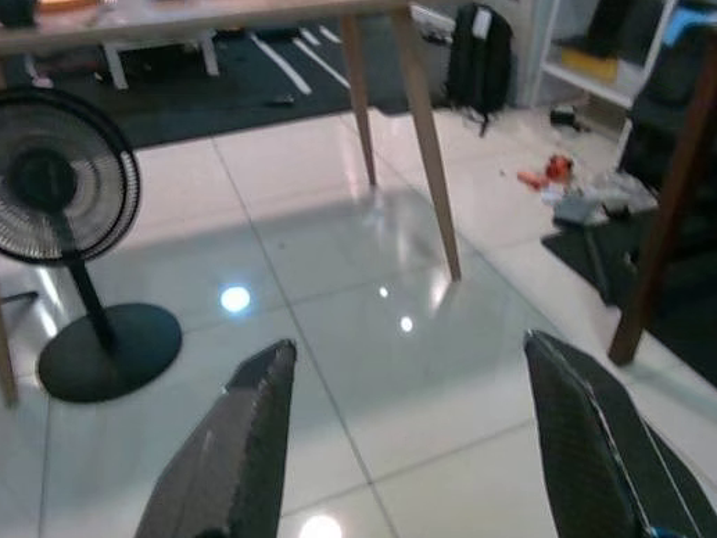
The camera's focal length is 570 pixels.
How far back from the lens is the spot at pixel (31,470)?
A. 0.992 meters B. 3.212 meters C. 5.782 meters D. 1.785 meters
Answer:
A
Is the camera more than 0.8 meters away from the spot at pixel (565,182)?
A. Yes B. No
Answer:
A
Next: the spot at pixel (261,301) or the spot at pixel (436,447), which is closer to the camera?
A. the spot at pixel (261,301) B. the spot at pixel (436,447)
Answer:
B
Work out which of the spot at pixel (28,155) and the spot at pixel (352,58) is closer to the camera.
A. the spot at pixel (352,58) B. the spot at pixel (28,155)
Answer:
B
How far is the spot at pixel (246,11) from where the picture was taken?
A. 1.331 meters B. 0.901 meters C. 0.611 meters D. 1.964 meters
Answer:
B
What's the 3D distance the spot at pixel (246,11) to the spot at pixel (28,155)?
A. 0.224 meters B. 0.446 meters
Answer:
B
